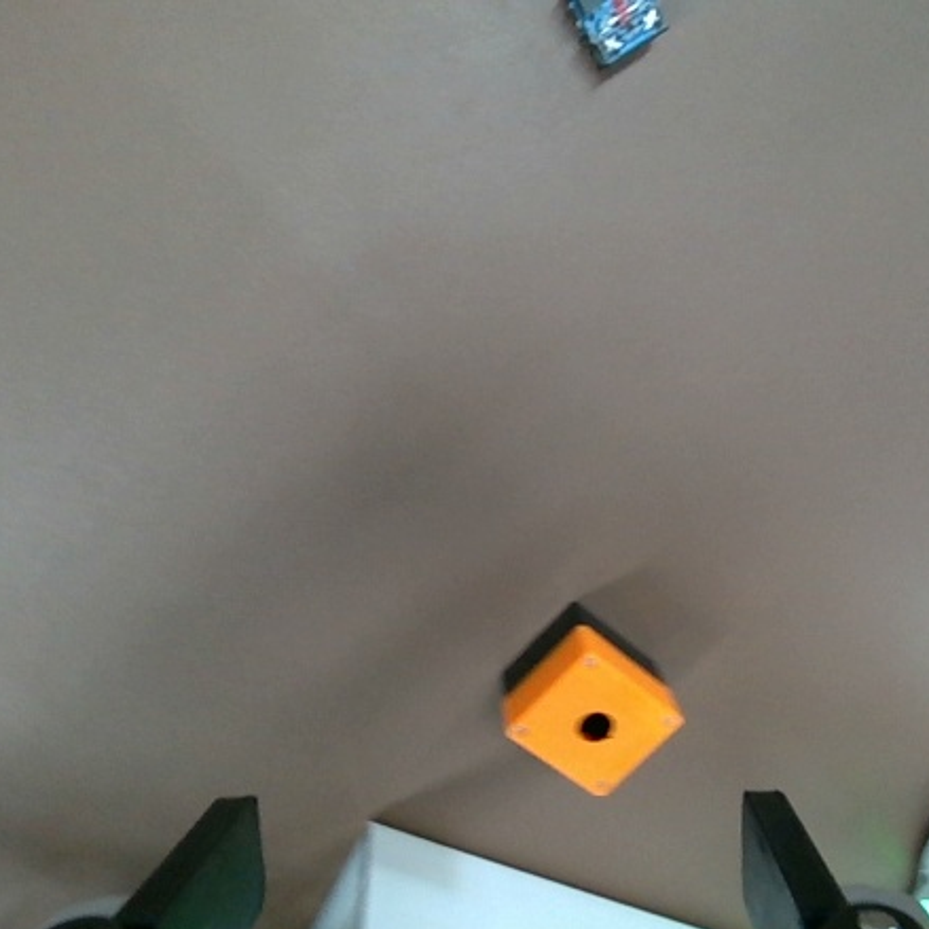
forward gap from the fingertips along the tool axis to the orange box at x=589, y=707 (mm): 298
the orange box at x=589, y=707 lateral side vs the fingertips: right
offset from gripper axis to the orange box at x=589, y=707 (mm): right: 33, down: 88
